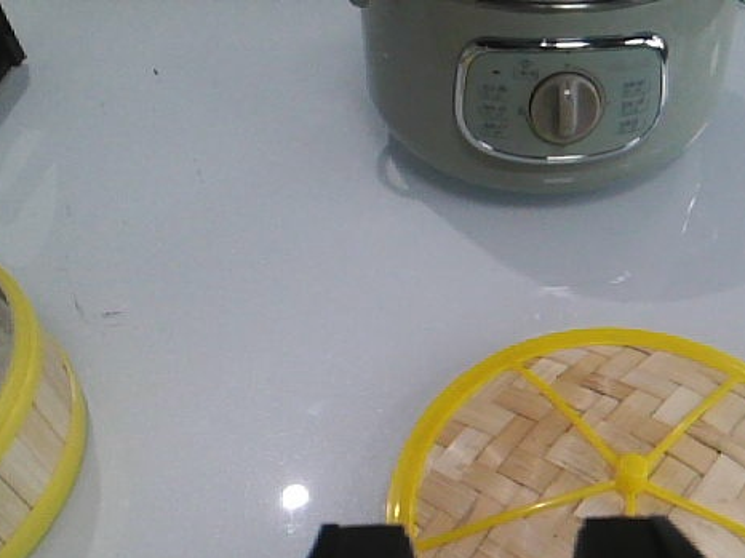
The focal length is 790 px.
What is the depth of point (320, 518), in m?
0.379
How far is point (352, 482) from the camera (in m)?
0.391
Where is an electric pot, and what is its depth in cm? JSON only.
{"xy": [517, 95], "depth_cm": 44.1}
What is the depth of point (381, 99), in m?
0.518
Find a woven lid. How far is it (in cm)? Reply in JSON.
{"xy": [577, 424], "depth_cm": 36.8}
